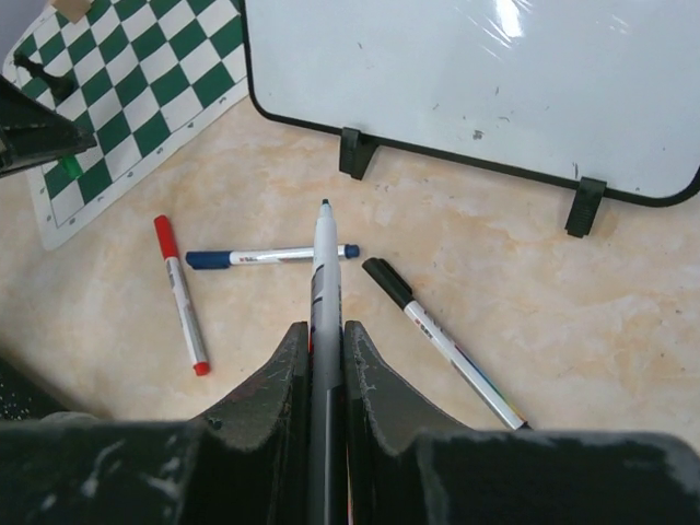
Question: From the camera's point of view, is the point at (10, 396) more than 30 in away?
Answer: no

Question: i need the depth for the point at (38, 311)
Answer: approximately 42.6 cm

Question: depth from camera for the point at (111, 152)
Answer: approximately 45.1 cm

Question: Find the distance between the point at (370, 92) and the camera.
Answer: approximately 30.8 cm

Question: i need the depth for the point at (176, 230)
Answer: approximately 39.4 cm

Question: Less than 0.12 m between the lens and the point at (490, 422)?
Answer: no

